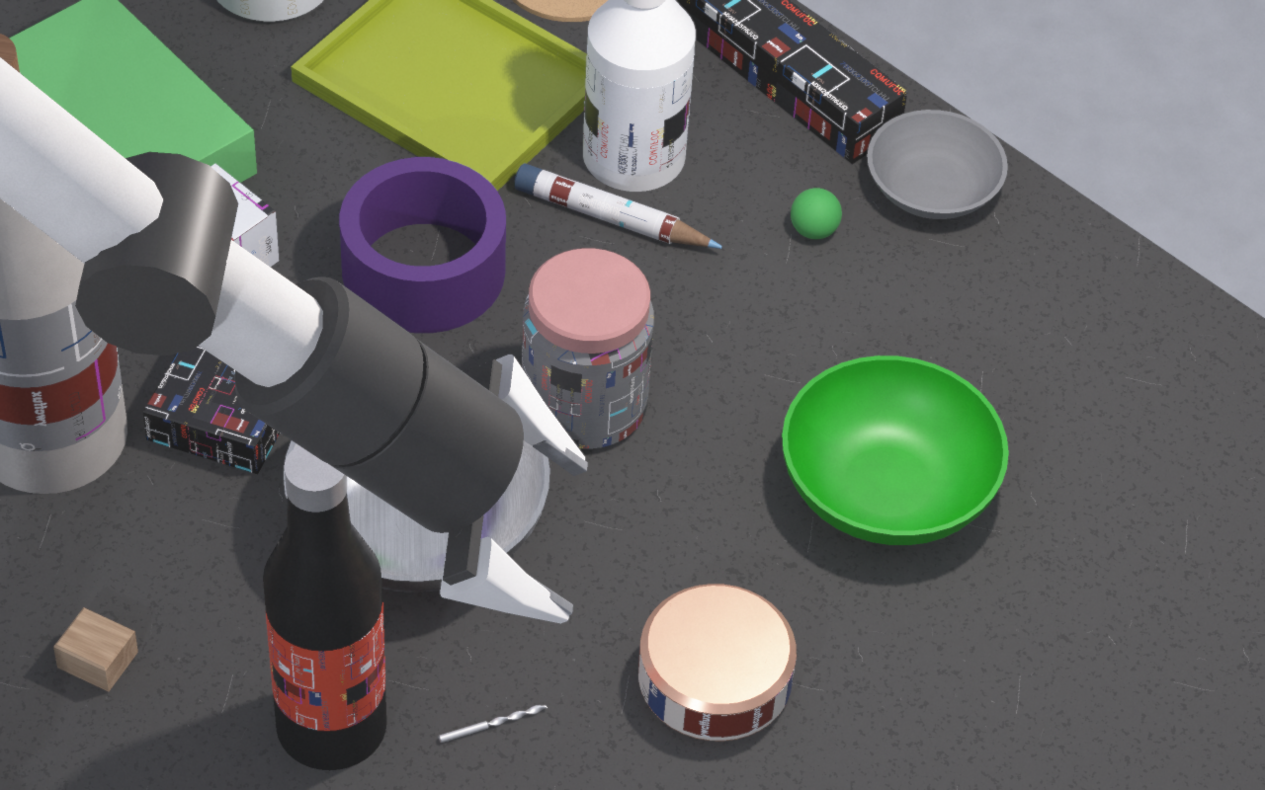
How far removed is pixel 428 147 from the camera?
1.929 metres

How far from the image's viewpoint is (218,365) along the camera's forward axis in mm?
1795

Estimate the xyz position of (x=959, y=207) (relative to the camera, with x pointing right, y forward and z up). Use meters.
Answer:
(0.203, 1.927, 0.116)

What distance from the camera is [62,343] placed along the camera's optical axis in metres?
1.673

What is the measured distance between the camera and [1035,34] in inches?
130.58

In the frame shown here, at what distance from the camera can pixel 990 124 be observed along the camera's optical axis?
3230 mm

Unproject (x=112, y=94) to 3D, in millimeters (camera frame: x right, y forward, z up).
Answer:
(-320, 1909, 185)

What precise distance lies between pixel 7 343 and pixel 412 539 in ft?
0.836

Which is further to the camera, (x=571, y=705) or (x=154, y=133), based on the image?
(x=154, y=133)

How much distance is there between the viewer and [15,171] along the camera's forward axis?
1135mm

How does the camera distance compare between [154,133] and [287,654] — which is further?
[154,133]

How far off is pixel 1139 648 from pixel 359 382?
0.663m

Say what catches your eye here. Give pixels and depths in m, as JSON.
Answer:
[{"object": "bowl", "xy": [894, 449], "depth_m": 1.808}]

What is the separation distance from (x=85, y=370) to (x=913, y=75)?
170.9 centimetres

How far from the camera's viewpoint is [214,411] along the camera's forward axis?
1.775 m

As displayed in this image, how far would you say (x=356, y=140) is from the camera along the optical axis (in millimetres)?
1948

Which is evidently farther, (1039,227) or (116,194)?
(1039,227)

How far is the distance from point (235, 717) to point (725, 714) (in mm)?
266
